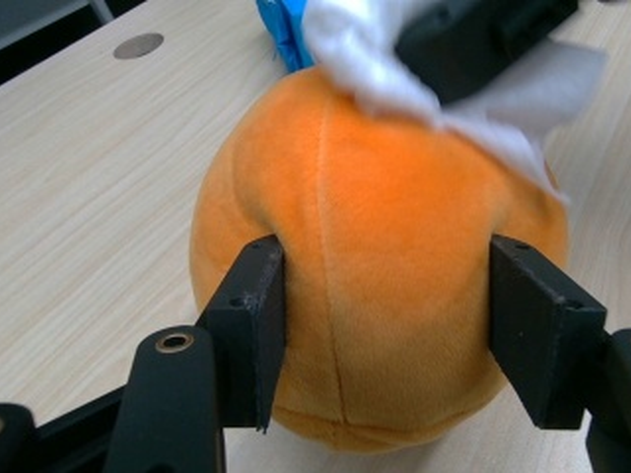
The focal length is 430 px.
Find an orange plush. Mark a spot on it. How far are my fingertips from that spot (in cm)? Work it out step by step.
Where the fingertips would meet: at (383, 265), depth ≈ 11.4 cm
Orange plush: at (383, 200), depth ≈ 8.4 cm
Forward = object depth - fingertip depth = 8.4 - 11.4 = -3.0 cm
Right of the fingertips ≈ -0.2 cm
Down from the fingertips ≈ -1.5 cm
Distance = sqrt(forward^2 + right^2 + down^2) = sqrt((-3.0)^2 + (-0.2)^2 + (-1.5)^2) = 3.4 cm
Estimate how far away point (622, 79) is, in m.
0.271
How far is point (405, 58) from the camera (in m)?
0.093
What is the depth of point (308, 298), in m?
0.085
